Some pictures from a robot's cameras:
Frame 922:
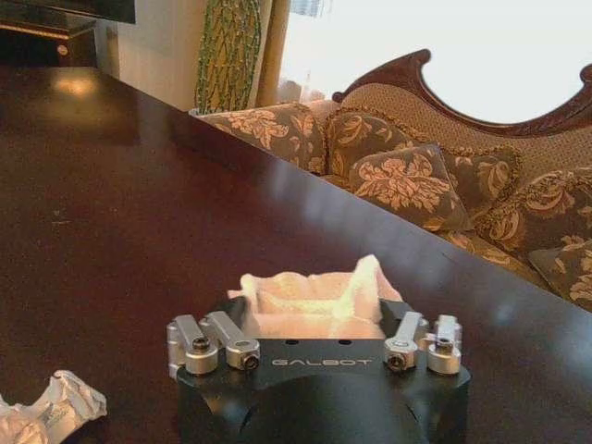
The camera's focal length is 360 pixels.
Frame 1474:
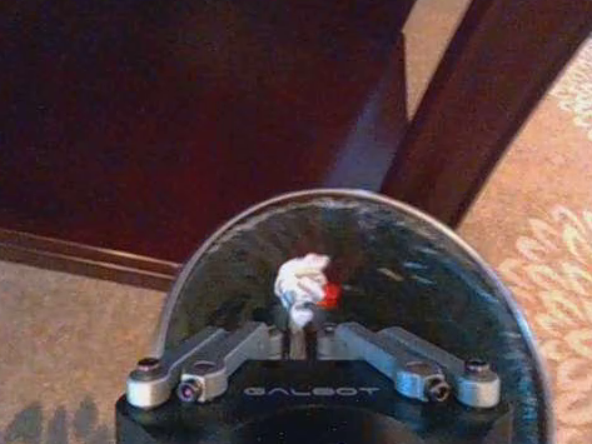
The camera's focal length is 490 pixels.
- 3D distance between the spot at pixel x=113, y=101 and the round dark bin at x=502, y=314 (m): 0.47
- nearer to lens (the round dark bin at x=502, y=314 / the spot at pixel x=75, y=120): round dark bin at x=502, y=314
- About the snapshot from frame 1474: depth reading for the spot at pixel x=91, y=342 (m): 0.50
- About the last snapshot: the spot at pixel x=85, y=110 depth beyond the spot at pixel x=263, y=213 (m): 0.25
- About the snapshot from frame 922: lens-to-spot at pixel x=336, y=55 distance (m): 2.26
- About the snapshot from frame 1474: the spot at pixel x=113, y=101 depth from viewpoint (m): 0.56
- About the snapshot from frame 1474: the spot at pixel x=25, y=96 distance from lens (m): 0.54
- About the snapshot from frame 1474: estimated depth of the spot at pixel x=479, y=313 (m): 0.32
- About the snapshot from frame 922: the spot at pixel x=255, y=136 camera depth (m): 1.19
